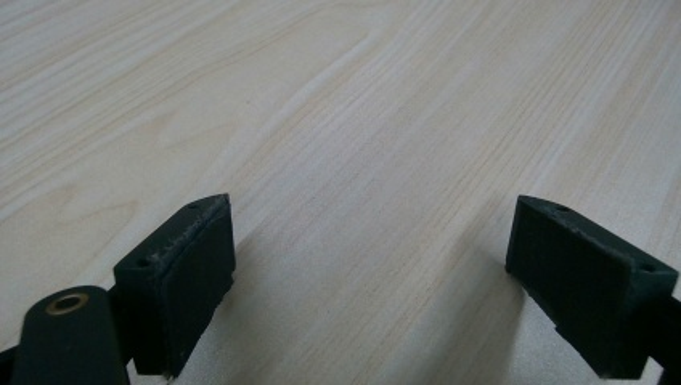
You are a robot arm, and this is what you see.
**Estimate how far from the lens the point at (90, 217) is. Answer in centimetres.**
Estimated at 10.8 centimetres.

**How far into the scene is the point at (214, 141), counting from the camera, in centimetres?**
12.2 centimetres or so.

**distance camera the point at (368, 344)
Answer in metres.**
It's roughly 0.092 metres from the lens.

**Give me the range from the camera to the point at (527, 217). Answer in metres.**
0.082 metres.

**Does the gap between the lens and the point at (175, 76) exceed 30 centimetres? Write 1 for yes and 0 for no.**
0

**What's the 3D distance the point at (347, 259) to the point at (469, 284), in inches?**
That's roughly 1.4 inches.

